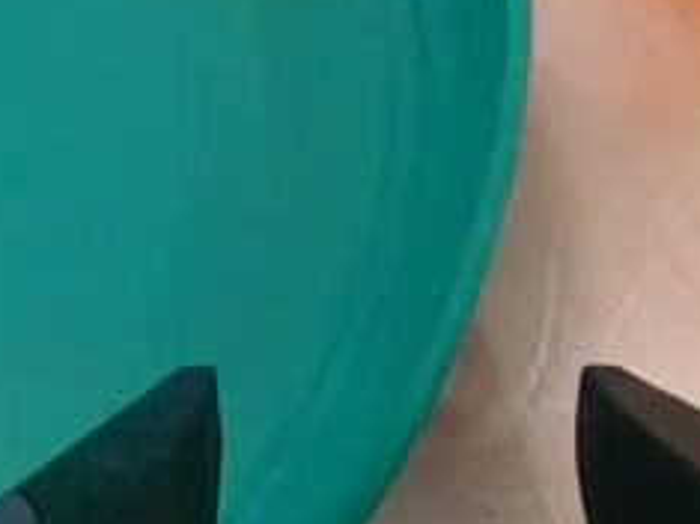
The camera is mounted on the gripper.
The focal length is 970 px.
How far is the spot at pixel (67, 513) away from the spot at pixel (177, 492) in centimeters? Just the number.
1.3
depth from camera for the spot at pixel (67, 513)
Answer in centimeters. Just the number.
6.8
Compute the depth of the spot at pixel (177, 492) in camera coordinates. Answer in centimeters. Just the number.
8.1
